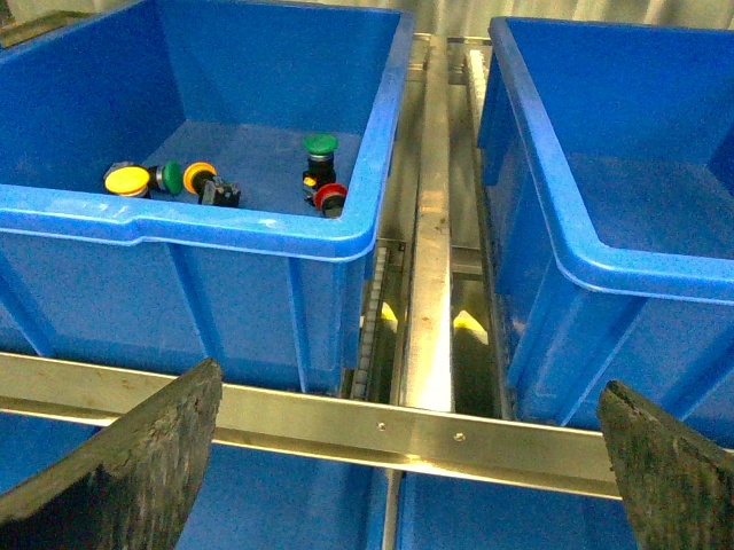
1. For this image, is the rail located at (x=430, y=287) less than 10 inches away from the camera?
No.
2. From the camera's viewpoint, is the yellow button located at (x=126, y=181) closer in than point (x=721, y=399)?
No.
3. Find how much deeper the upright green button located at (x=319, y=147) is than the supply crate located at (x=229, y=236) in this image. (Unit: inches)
12.6 inches.
